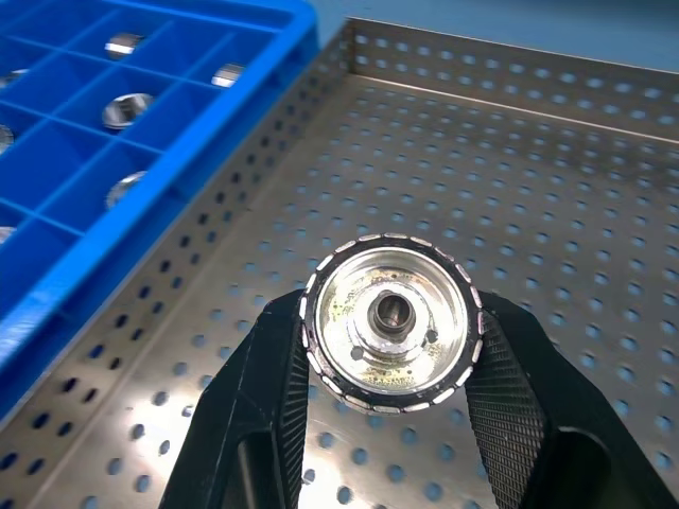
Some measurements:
camera range to the spot at (x=89, y=328): 186 mm.
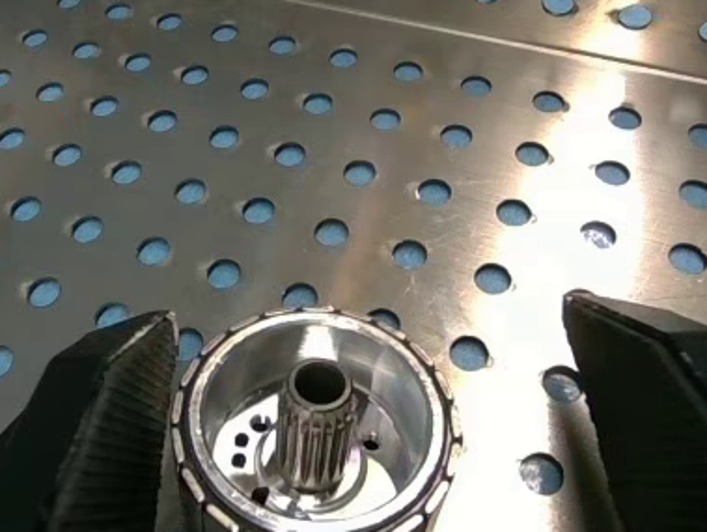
camera range to the spot at (x=211, y=176): 155 mm.
